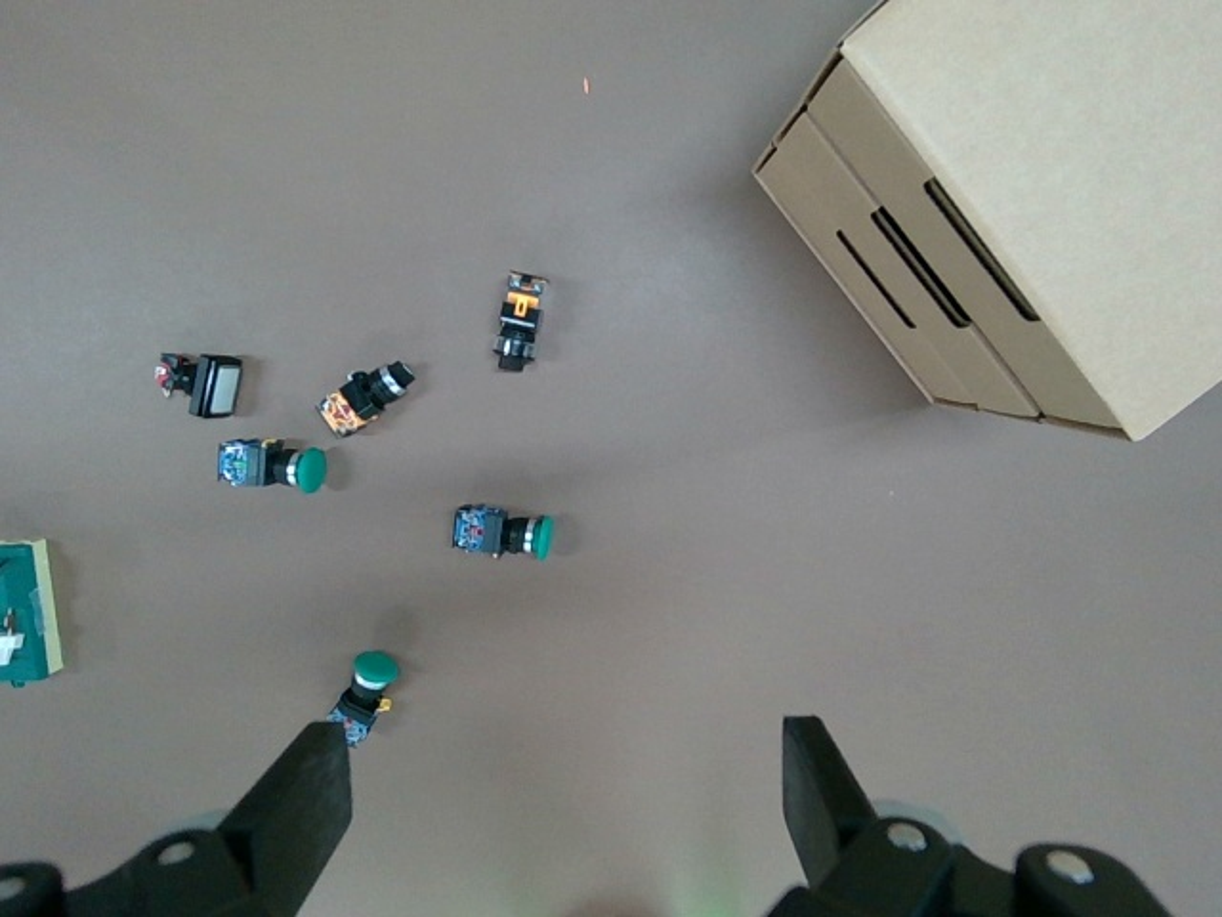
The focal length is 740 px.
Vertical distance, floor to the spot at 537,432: 0 mm
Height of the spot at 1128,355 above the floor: 252 mm
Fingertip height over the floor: 463 mm
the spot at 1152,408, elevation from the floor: 251 mm
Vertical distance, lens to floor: 615 mm
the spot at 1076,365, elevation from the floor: 249 mm
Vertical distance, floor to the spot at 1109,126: 252 mm
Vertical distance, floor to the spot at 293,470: 32 mm
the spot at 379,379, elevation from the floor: 25 mm
